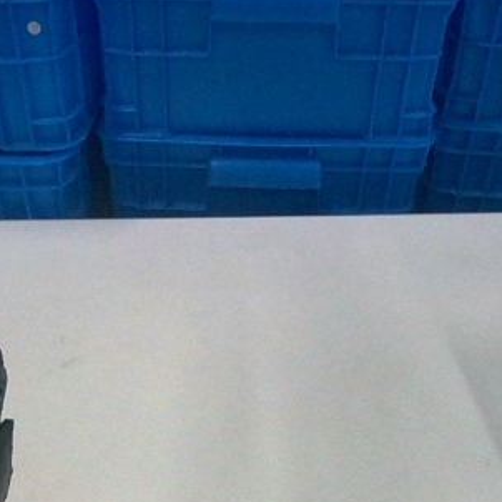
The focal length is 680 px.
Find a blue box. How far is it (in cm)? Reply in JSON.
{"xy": [286, 45], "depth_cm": 57.2}
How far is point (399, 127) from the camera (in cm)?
61.4
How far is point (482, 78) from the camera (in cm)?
63.0
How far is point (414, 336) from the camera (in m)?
0.465
